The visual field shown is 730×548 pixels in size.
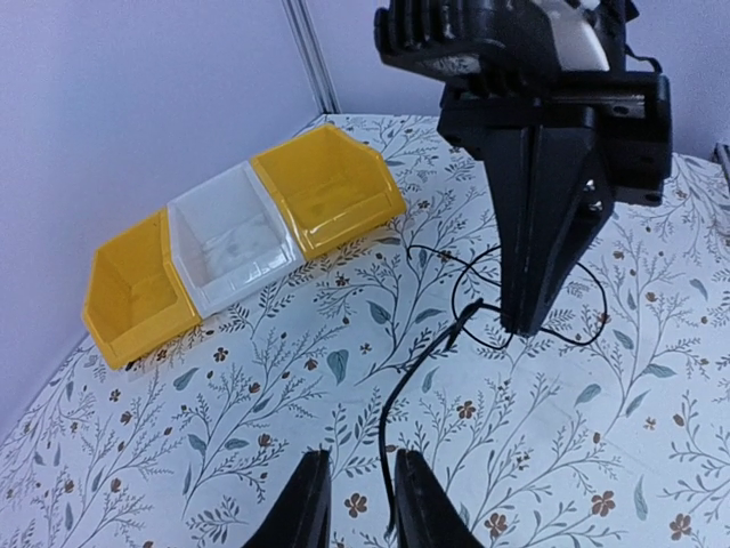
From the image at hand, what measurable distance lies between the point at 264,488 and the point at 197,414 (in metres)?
0.101

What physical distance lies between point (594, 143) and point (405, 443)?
0.229m

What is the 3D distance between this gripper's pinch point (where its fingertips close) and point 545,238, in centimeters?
9.9

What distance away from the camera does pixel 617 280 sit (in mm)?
304

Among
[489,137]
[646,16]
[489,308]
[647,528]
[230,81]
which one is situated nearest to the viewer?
[489,137]

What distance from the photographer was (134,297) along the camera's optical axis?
0.459 m

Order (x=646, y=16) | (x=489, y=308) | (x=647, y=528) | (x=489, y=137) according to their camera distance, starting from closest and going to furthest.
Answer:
(x=489, y=137), (x=647, y=528), (x=489, y=308), (x=646, y=16)

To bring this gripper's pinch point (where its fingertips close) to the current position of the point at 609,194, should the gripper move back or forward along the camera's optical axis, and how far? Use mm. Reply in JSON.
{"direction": "forward", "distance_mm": 53}

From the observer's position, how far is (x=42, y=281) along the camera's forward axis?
39.5 centimetres

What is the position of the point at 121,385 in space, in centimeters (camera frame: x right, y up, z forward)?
(-26.6, -12.9, 36.2)

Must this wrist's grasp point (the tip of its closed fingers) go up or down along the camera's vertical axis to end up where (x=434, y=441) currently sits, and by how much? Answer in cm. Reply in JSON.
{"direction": "down", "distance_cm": 7.1}

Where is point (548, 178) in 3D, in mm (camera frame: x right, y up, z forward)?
(67, 32, 126)

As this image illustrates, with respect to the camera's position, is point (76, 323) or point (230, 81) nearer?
point (76, 323)

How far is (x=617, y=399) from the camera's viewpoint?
0.235m

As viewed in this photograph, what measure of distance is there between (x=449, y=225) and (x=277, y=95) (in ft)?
1.486

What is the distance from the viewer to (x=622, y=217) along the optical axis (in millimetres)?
354

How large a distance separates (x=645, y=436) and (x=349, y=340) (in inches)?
10.05

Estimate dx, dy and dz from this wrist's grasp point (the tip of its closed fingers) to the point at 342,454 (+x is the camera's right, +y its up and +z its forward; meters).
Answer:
(-0.014, -0.086, 0.172)

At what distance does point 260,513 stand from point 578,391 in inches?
9.99

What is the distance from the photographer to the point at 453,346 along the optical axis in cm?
30.8

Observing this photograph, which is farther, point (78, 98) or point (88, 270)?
point (88, 270)

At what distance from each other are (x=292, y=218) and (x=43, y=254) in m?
0.348

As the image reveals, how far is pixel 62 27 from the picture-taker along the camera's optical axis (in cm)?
32.7

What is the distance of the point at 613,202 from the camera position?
0.153 meters

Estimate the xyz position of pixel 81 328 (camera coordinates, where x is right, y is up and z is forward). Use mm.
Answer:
(-400, -85, 453)

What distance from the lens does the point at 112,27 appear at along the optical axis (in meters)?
0.384

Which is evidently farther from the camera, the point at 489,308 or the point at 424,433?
the point at 489,308
